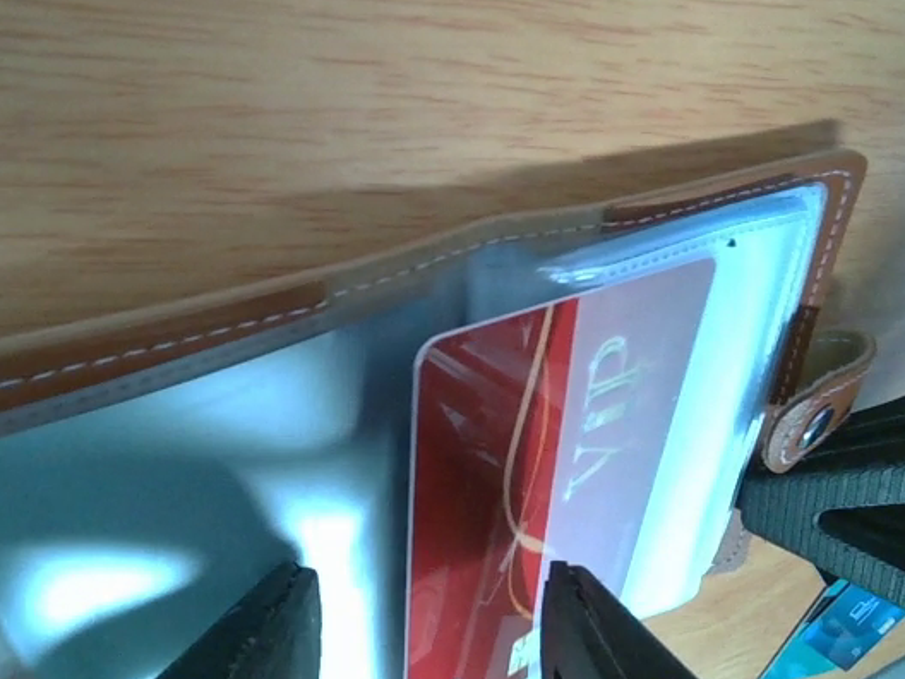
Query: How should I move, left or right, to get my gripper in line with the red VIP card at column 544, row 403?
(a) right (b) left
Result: a
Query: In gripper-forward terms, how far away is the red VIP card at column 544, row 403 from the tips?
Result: 14 millimetres
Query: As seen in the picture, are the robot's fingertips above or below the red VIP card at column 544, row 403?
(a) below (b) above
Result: a
